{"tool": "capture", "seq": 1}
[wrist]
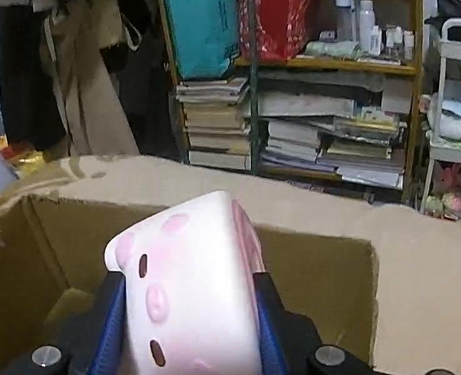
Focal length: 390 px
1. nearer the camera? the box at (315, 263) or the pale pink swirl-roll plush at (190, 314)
The pale pink swirl-roll plush
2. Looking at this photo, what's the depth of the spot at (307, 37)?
0.973 m
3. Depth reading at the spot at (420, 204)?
0.962 m
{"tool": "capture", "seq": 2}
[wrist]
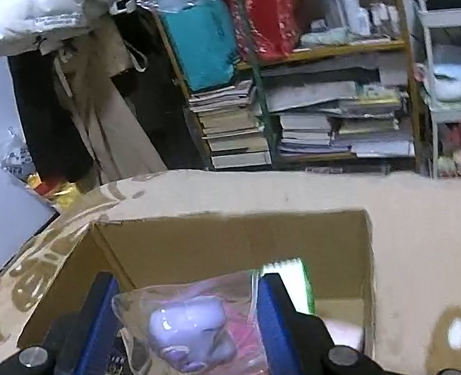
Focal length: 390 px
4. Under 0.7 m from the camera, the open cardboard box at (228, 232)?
Yes
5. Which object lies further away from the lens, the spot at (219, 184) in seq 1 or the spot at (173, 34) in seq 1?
The spot at (173, 34) in seq 1
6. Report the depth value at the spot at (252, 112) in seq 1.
0.966 m
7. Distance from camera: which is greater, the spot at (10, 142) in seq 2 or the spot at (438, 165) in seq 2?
The spot at (10, 142) in seq 2
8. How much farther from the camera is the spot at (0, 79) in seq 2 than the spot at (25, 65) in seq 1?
0.214 m
